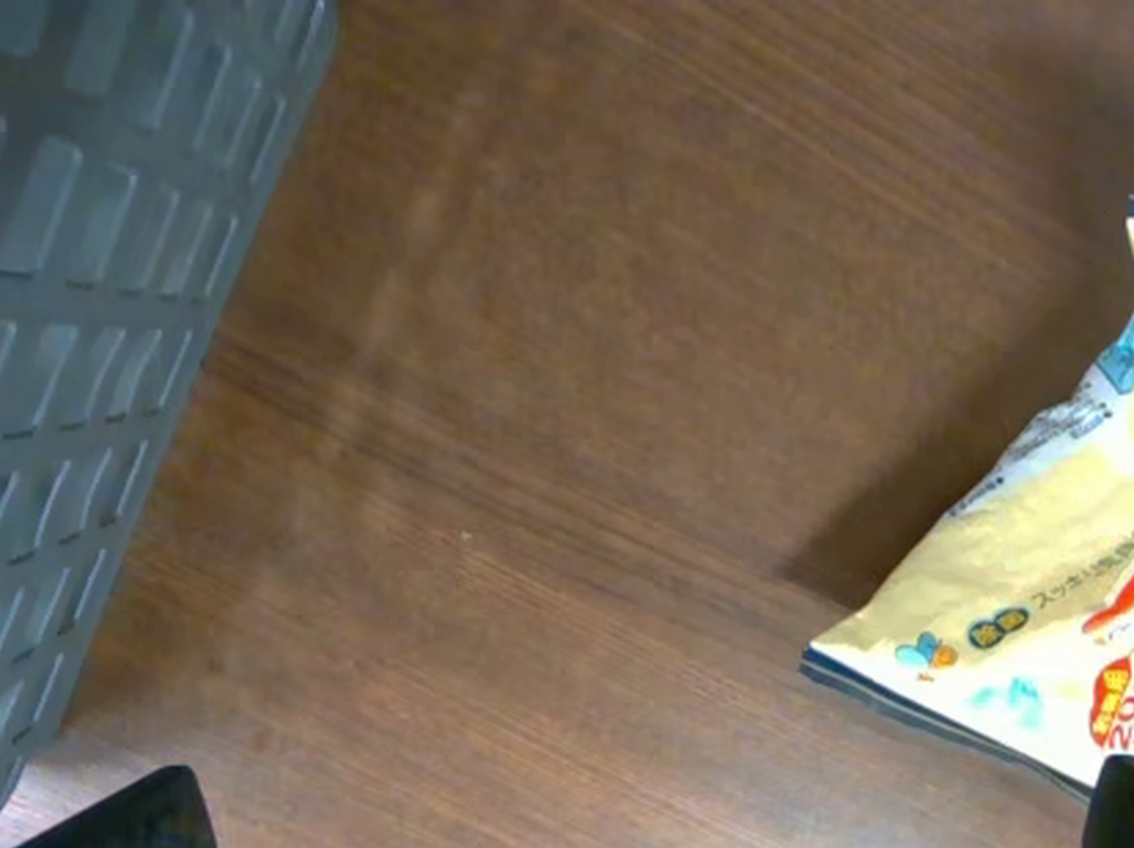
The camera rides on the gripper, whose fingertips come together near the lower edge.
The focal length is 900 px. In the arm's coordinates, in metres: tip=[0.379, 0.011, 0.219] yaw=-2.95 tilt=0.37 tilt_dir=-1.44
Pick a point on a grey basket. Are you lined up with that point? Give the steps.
Grey basket: pixel (34, 146)
Where the gripper would land: (635, 536)
Gap right in the picture ≈ -0.110 m
Gap up in the picture ≈ 0.089 m
Picture right, in the arm's axes = (cos(yaw), sin(yaw)) = (cos(-2.95), sin(-2.95)) = (-0.982, -0.190)
Picture up, in the arm's axes = (-sin(yaw), cos(yaw)) = (0.190, -0.982)
Move = gap right × picture right + gap up × picture up = -0.110 × (-0.982, -0.190) + 0.089 × (0.190, -0.982) = (0.125, -0.066) m
Target = tip + move = (0.379, 0.011) + (0.125, -0.066) = (0.504, -0.055) m
Distance to move = √(0.125² + (-0.066)²) = 0.141 m
Lined up (within 0.02 m)? 0.141 ≥ 0.02, so no
